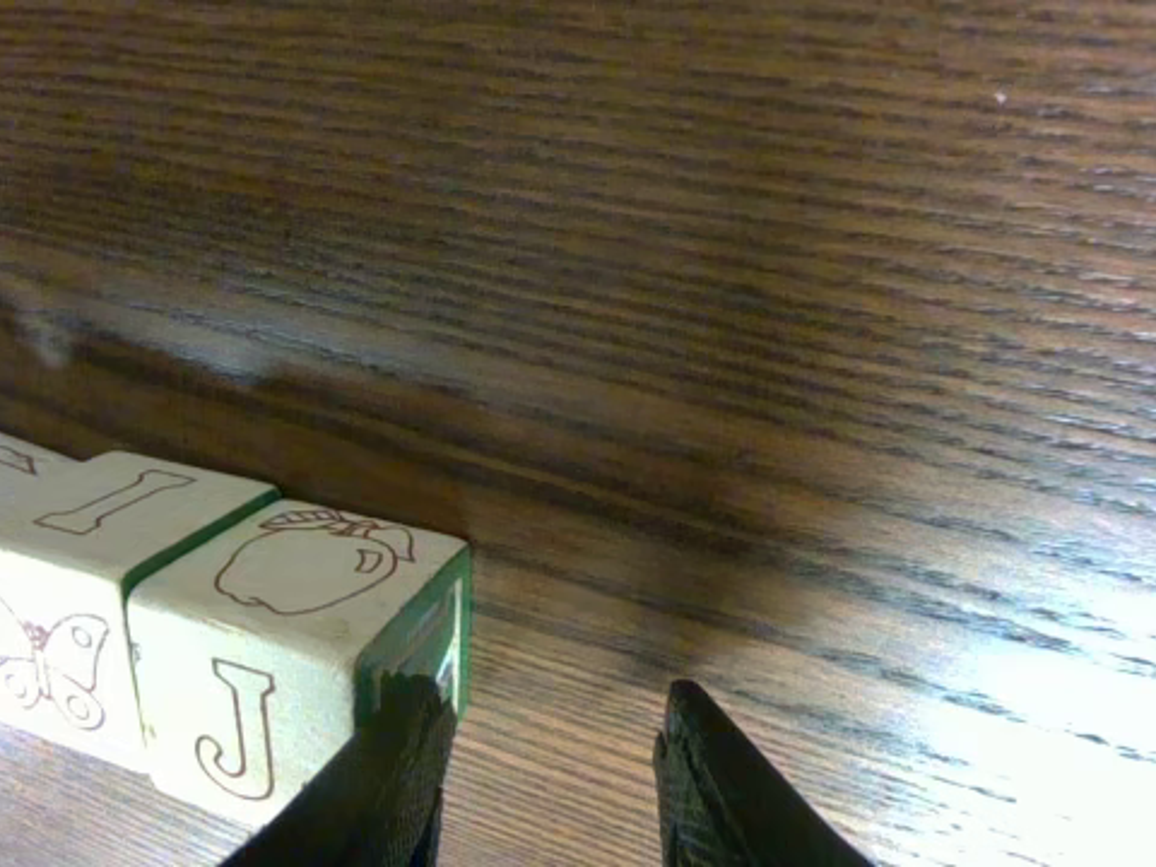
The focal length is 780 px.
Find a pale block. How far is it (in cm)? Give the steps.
Pixel: (316, 603)
Endpoints: (144, 734), (466, 549)
Size in pixels = √((466 - 144)² + (734 - 549)²) = 371 px
True size ≈ 4.4 cm
Depth = focal length · true size / size in pixels = 780 · 4.4 / 371 = 9.3 cm
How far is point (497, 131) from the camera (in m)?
0.089
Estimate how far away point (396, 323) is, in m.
0.101
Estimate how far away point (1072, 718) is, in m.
0.088
